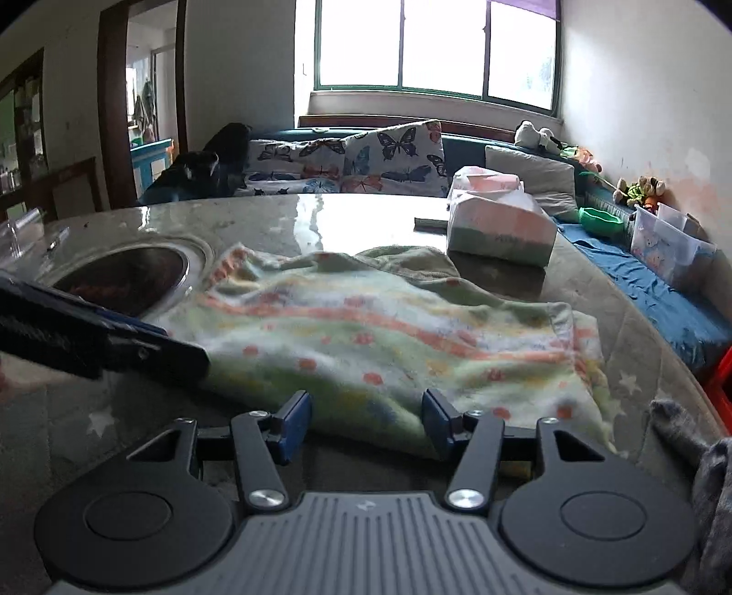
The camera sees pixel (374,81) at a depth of 2281 mm.
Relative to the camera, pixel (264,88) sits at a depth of 1718 mm.
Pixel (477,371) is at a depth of 187 mm.
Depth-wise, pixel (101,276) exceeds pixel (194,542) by 287 mm.
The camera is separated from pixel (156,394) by 184 mm.
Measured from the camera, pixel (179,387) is 191 mm away.
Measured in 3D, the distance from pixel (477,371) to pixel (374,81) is 2858 mm.
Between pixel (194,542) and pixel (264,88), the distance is 2312 mm.
